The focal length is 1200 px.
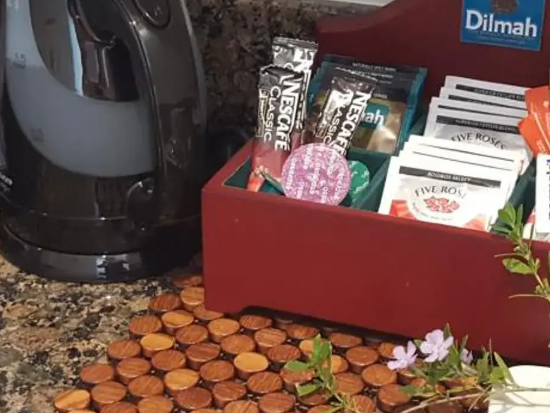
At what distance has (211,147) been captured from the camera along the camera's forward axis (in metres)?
0.98

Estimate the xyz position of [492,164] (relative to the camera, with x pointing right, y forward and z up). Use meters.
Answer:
(0.15, 0.81, 0.03)

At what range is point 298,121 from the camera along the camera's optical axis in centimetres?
86

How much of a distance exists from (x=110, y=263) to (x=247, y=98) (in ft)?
0.68

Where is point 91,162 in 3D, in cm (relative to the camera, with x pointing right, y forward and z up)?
(-13, 86, 3)

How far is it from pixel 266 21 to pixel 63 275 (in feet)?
0.87

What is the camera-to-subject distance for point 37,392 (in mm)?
782

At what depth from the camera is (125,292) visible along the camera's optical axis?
0.89m

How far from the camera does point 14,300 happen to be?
0.88 m

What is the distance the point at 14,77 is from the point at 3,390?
22 cm

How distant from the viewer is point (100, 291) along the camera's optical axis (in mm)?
887

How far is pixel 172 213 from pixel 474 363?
0.25 m

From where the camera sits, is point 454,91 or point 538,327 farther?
point 454,91

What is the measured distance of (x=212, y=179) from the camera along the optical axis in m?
0.85

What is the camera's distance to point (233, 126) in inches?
40.0

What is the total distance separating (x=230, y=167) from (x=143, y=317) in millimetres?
123

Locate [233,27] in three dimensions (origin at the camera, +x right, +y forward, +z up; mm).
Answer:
(-34, 997, 147)

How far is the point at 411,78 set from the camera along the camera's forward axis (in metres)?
0.91

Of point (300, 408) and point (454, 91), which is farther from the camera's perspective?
point (454, 91)

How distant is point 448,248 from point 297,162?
125 millimetres
